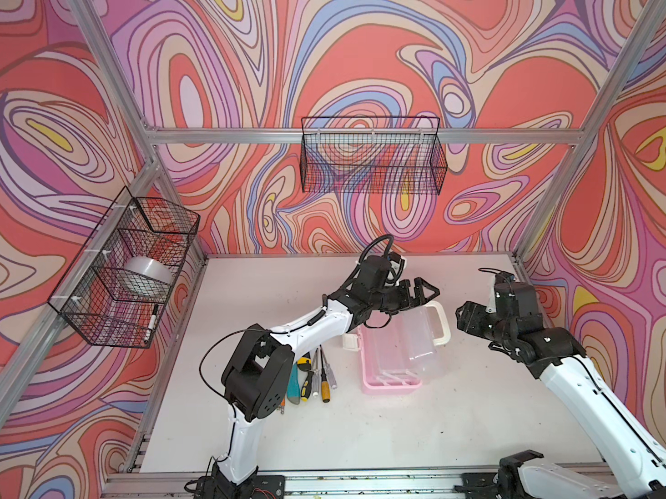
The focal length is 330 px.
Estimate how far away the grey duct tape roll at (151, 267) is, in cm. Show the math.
Actual span ≈ 11.0 cm
Edge pixels: (127, 260), (175, 274)
Span in pixels = √((175 − 127)² + (274 − 260)²) = 50 px
Distance = focal length × actual span / span in pixels = 330 × 11.0 / 50 = 72.6 cm
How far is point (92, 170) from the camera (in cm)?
74.8
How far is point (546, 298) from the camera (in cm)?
112.8
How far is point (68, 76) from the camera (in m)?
0.684
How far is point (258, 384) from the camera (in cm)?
51.3
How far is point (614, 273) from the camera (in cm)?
83.2
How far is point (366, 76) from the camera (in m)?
0.844
